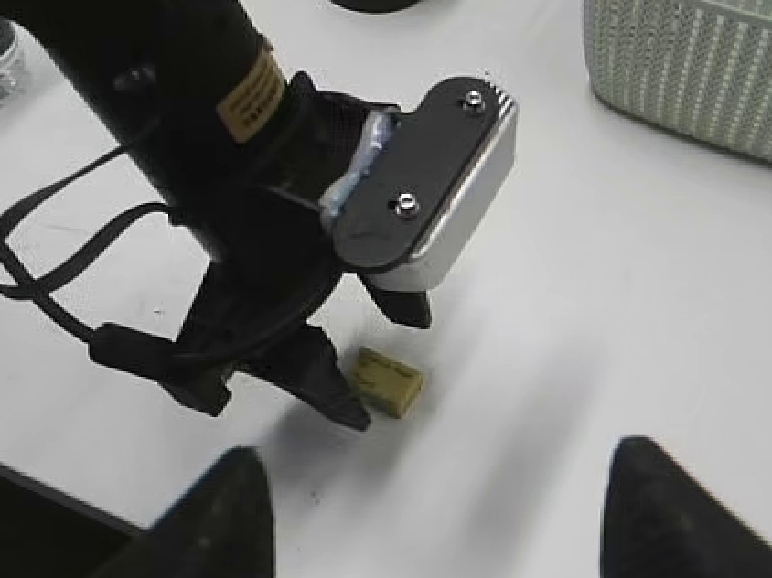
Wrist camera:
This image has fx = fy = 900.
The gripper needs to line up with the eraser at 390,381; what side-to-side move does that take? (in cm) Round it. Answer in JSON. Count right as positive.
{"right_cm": -2}
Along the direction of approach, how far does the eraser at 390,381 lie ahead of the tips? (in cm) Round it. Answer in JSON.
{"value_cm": 24}
